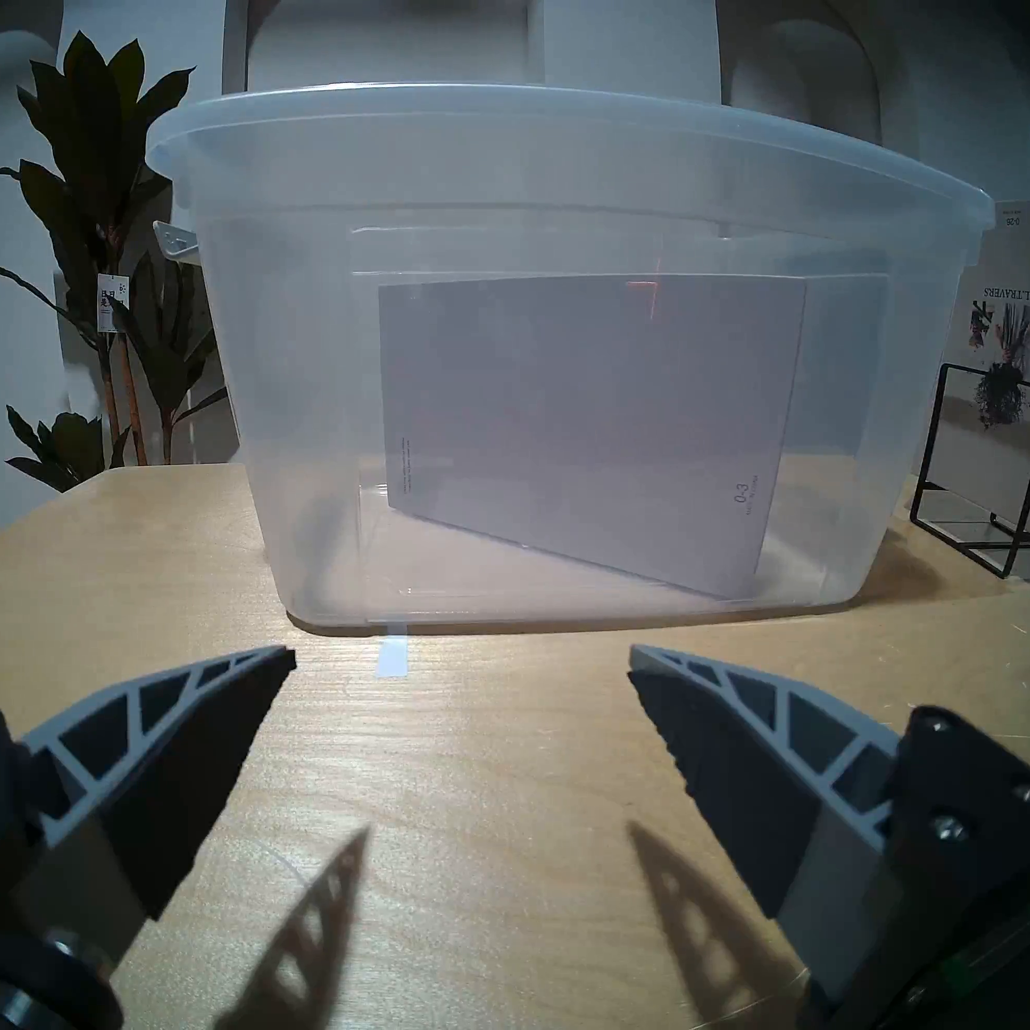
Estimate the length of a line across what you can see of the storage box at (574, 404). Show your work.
Real size ≈ 22.5 cm
Opposite edges: (568, 90), (579, 620)
Apparent size = √((579 − 568)² + (620 − 90)²) = 530 px
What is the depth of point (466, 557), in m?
0.238
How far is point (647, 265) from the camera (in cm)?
18.4
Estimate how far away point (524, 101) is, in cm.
15.1
